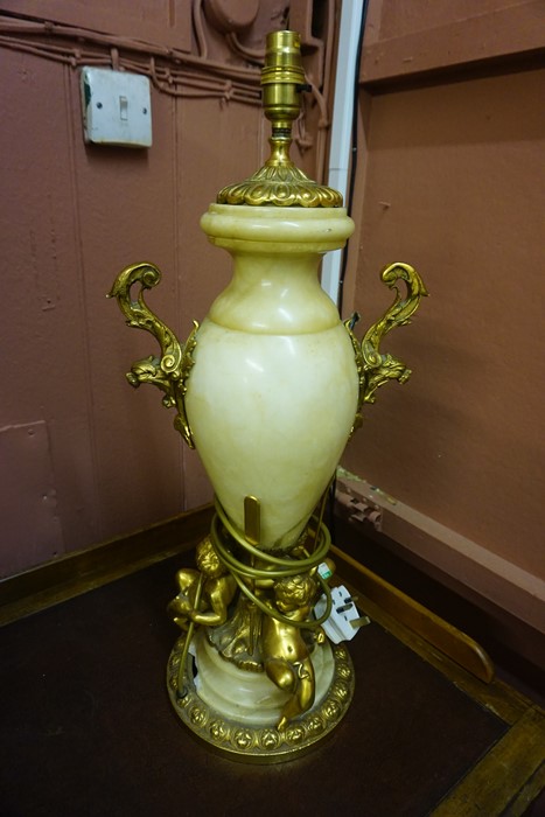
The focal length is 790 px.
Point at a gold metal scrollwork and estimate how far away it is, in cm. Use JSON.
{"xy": [166, 337], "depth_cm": 73.6}
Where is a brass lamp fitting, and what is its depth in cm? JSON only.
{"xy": [281, 118], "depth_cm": 70.1}
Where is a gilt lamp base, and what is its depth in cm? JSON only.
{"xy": [256, 704], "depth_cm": 82.5}
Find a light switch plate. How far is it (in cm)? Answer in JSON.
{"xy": [116, 107], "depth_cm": 87.5}
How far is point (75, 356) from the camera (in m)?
0.958
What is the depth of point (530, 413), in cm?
88.5
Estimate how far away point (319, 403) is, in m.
0.704
